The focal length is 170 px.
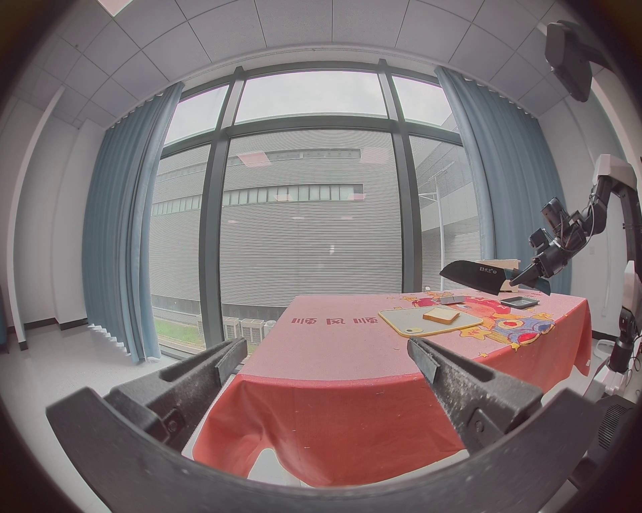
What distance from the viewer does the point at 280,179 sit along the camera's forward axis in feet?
4.00

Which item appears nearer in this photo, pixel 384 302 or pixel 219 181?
pixel 384 302

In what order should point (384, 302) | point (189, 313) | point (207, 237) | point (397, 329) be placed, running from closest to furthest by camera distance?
1. point (397, 329)
2. point (384, 302)
3. point (207, 237)
4. point (189, 313)

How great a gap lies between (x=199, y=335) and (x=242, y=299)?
534 millimetres

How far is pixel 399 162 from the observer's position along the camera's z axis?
1.15 m

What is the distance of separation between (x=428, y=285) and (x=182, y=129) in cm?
255.9

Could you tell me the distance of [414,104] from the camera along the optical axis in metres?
1.18

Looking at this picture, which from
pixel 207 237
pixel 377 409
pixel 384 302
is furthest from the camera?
pixel 207 237

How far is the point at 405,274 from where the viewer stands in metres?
1.15

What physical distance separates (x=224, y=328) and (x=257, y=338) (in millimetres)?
291

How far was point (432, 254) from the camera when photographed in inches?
45.78

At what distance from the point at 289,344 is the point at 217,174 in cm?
133.6

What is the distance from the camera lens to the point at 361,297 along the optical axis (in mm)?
732

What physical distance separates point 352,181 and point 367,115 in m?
0.66

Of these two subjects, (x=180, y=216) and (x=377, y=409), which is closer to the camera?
(x=377, y=409)

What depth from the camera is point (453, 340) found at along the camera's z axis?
28.7 cm

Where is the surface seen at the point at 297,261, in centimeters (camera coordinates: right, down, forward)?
(-16.6, 3.6, 121.3)

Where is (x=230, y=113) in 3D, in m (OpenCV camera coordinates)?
(-0.785, -1.227, 1.138)

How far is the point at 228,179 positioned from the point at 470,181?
79.39 inches

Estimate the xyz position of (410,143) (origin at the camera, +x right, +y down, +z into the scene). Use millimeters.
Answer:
(652, -834, 1072)

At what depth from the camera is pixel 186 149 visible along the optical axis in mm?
1167

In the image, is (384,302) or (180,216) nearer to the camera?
(384,302)

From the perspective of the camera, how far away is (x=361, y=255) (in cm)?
120.5
